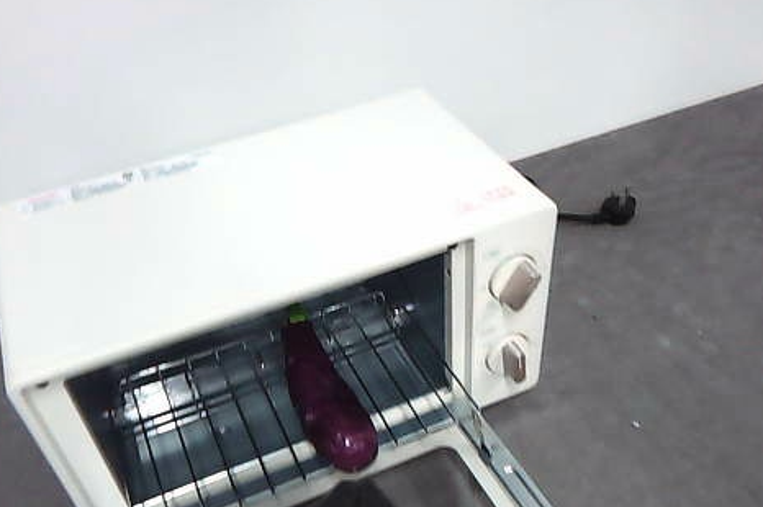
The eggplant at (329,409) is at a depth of 0.496 metres.
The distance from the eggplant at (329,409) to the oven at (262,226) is 0.132 metres.
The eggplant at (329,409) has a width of 0.042 metres.
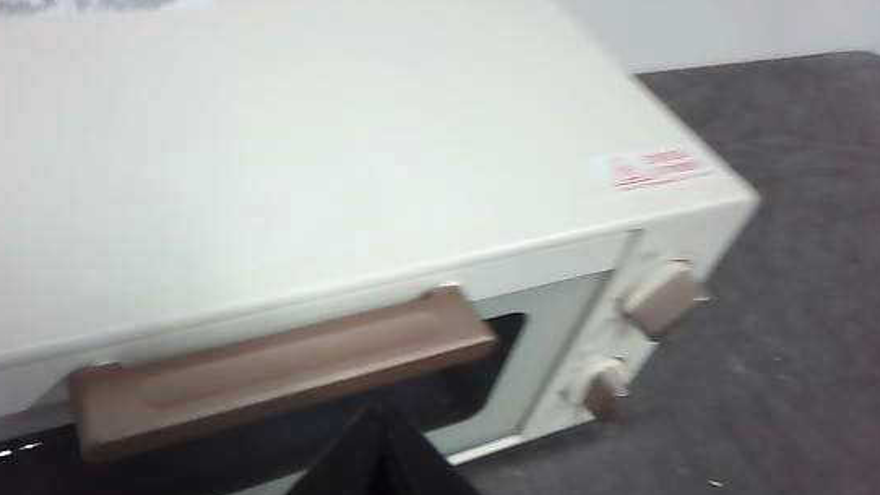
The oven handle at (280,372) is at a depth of 0.227 metres.
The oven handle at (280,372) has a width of 0.025 metres.
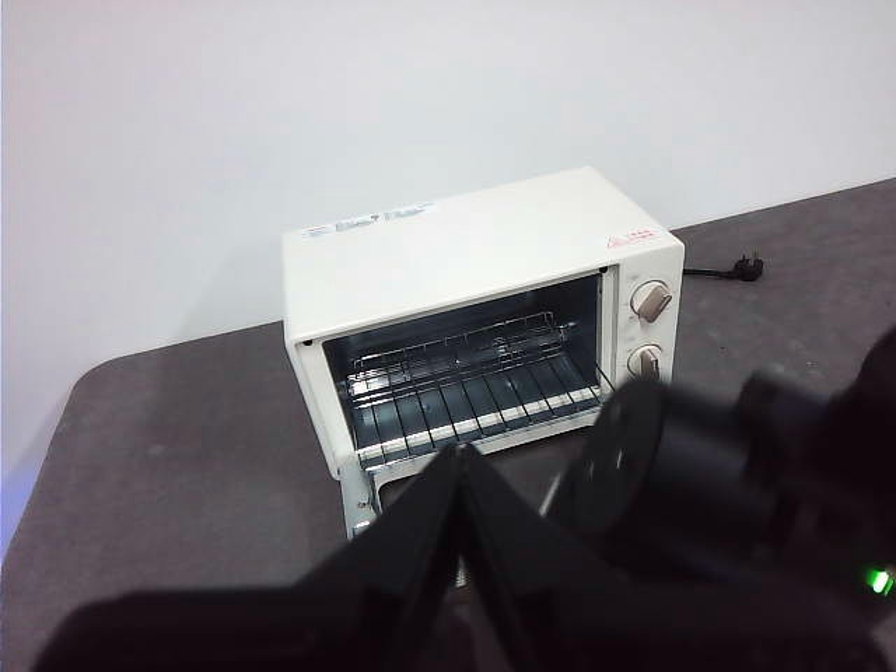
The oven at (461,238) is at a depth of 0.623 metres.
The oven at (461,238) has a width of 0.360 metres.
